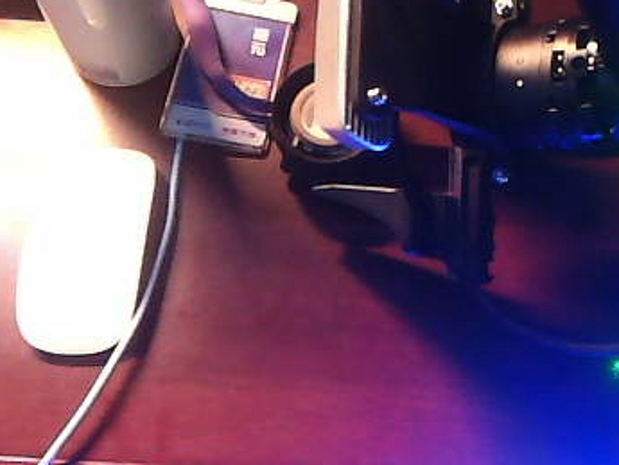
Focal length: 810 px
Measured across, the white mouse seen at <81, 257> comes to 60 mm.
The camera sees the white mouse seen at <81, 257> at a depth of 416 mm.
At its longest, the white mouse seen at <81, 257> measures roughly 109 mm.
